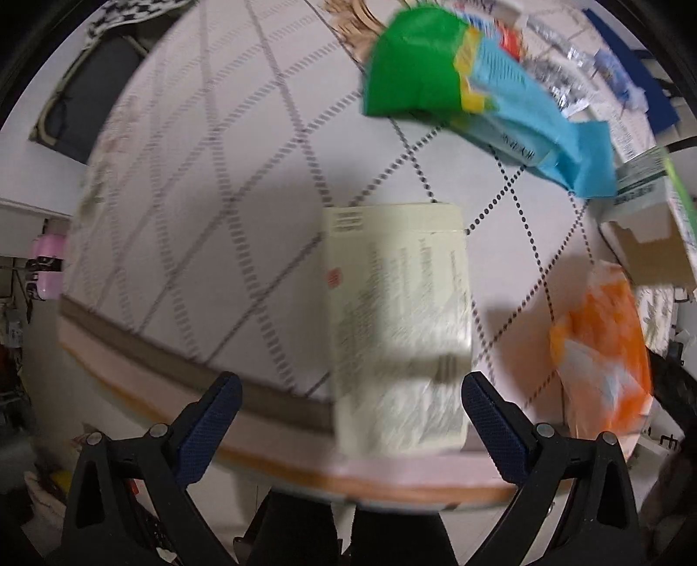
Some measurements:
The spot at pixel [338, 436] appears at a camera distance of 121 mm.
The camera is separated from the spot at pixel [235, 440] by 123 mm.
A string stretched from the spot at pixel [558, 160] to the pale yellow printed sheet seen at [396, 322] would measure 147 mm.
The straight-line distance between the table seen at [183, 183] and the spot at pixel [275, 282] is 84 mm.
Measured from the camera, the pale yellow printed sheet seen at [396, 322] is 119 mm away.
